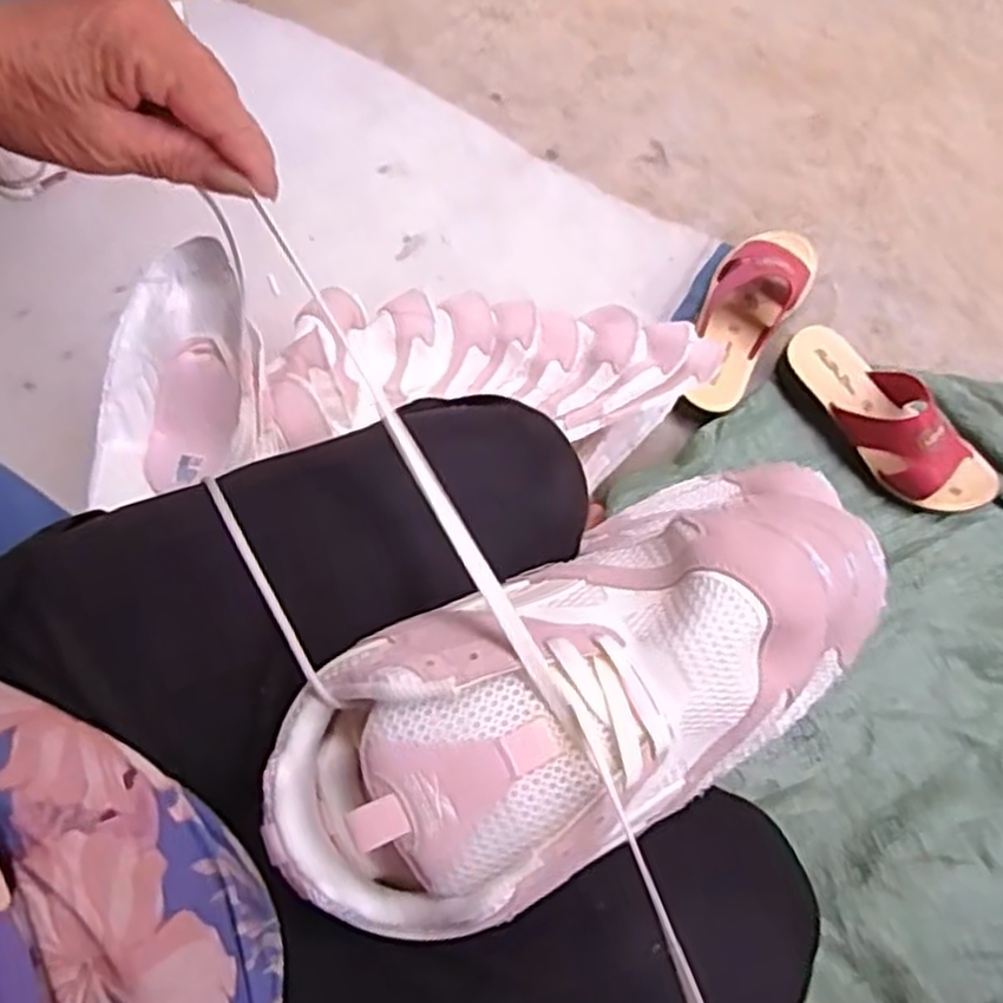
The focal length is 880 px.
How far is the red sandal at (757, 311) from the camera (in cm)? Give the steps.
Edges: (794, 232), (687, 403)
Real span ≈ 20.1 cm
Apparent span = √((794 - 687)² + (403 - 232)²) = 202 px
Depth = focal length · real span / apparent span = 880 · 20.1 / 202 = 87.6 cm
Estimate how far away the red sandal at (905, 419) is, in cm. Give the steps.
Edges: (814, 325), (967, 511)
Real span ≈ 23.1 cm
Apparent span = √((967 - 814)² + (511 - 325)²) = 241 px
Depth = focal length · real span / apparent span = 880 · 23.1 / 241 = 84.3 cm
